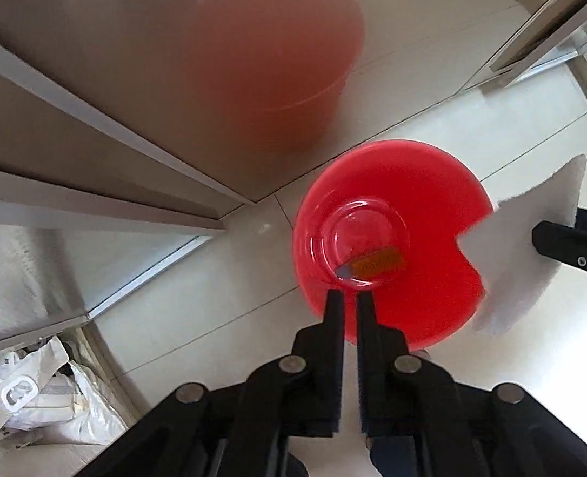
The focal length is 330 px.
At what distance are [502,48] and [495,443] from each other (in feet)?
1.44

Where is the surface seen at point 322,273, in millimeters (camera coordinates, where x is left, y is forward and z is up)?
(-42, 473, -51)

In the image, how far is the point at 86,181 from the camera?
17.0 cm

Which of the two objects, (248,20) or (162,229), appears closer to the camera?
(248,20)

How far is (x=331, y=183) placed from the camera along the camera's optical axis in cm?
34.1

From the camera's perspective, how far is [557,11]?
22.1 cm

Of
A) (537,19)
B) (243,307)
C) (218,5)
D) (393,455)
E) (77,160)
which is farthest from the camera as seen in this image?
(243,307)

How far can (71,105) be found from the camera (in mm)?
104

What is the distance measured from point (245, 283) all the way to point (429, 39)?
44.7 cm

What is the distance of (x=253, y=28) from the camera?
0.12 meters

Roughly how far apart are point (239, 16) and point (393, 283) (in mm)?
447

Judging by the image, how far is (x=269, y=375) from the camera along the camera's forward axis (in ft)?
0.25

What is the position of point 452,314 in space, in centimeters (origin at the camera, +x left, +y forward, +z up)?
(-16.8, 32.0, -8.5)

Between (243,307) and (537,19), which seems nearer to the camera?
(537,19)

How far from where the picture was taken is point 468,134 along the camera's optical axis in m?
0.52

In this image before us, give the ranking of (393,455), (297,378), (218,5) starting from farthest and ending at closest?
(393,455)
(218,5)
(297,378)

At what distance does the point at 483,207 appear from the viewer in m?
0.29

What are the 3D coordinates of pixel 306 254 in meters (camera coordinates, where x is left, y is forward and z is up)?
(-0.015, 0.370, -0.018)

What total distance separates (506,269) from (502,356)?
1.650 ft

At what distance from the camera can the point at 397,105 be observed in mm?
383

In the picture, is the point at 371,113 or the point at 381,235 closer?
the point at 371,113

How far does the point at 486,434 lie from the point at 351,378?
0.53 metres

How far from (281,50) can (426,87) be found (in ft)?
0.92
